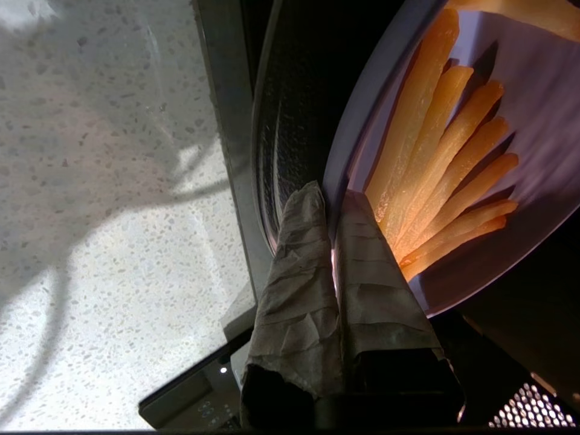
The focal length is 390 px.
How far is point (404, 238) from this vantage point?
17.2 centimetres

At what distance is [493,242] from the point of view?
229 millimetres

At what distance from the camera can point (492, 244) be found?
23.0 cm

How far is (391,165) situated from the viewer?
0.485 ft

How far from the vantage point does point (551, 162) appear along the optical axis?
0.209 meters

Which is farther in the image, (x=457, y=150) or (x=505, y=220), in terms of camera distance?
(x=505, y=220)

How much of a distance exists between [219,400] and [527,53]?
0.346 m

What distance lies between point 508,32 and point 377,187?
0.247 ft

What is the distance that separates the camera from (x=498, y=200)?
214 mm

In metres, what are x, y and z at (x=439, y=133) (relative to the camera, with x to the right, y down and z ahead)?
(0.058, -0.032, 0.153)

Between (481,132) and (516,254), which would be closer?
(481,132)

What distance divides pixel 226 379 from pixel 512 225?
25.9cm

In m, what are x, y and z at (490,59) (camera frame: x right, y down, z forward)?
(0.078, -0.061, 0.153)

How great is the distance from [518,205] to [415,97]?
0.418ft

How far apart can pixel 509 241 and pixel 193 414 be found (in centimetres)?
29.4

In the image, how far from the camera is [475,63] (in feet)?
0.495

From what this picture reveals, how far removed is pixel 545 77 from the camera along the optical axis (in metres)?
0.172

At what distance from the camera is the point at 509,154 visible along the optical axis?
19.4 cm

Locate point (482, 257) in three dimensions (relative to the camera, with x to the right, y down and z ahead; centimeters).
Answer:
(11.3, 2.3, 23.0)

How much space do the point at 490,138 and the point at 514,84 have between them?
23mm

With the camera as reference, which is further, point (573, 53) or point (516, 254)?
point (516, 254)
